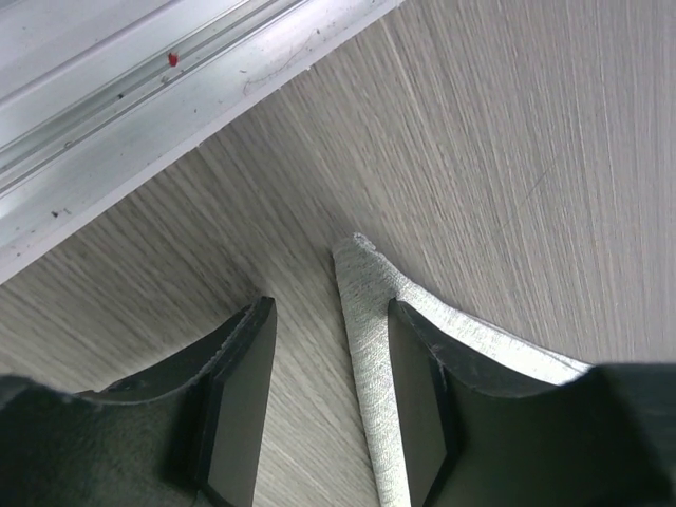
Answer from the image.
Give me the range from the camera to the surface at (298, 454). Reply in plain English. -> The surface at (298, 454) sits 18.6 centimeters from the camera.
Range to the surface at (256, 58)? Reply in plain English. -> The camera is separated from the surface at (256, 58) by 12.9 centimeters.
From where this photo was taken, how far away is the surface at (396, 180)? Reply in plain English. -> The camera is separated from the surface at (396, 180) by 16.8 centimeters.
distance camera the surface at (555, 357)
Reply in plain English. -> The surface at (555, 357) lies at roughly 28.7 centimeters from the camera.
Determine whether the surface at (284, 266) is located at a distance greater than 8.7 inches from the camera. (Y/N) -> N.
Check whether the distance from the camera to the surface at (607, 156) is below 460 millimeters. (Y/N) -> Y.
